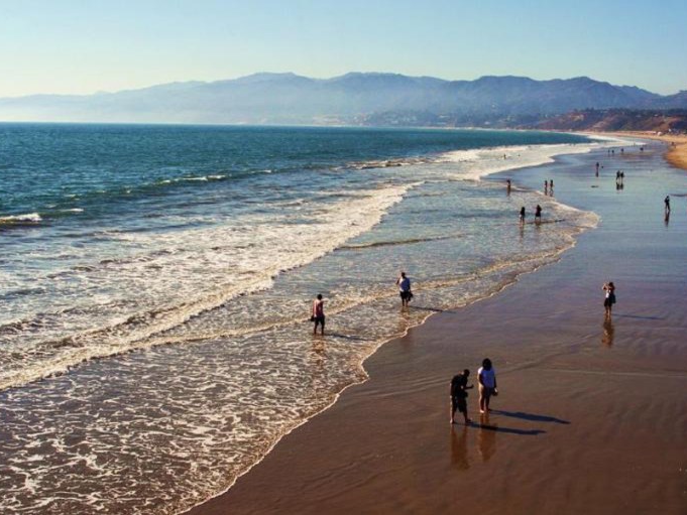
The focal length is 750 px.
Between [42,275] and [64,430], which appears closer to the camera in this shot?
[64,430]

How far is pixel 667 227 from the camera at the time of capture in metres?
39.9

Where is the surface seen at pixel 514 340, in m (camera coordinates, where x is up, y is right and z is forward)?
(-2.16, 4.49, 19.60)

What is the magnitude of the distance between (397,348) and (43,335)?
9.42 metres

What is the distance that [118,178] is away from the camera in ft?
231

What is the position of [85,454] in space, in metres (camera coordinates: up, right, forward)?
(-3.48, -4.56, 13.26)

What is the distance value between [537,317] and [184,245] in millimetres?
17923

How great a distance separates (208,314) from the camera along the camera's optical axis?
22.3m

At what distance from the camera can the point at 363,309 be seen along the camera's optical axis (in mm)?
23311

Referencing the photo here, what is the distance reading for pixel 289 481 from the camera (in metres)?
12.2

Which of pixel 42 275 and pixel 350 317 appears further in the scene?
pixel 42 275

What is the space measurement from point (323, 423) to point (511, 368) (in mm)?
5225

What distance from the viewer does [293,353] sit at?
1907 centimetres

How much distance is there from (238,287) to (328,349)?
709 centimetres

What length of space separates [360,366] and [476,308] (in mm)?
6283

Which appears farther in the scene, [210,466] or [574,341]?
[574,341]

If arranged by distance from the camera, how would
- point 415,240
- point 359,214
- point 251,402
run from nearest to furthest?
point 251,402, point 415,240, point 359,214

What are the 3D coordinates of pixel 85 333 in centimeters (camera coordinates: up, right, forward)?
(-205, -698, 2028)

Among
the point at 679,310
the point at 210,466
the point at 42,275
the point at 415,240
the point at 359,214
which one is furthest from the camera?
the point at 359,214

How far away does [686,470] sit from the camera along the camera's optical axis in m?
12.2

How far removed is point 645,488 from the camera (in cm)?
1162

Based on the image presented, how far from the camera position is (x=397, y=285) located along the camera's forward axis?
25.2 metres

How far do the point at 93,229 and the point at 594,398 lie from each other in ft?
99.7
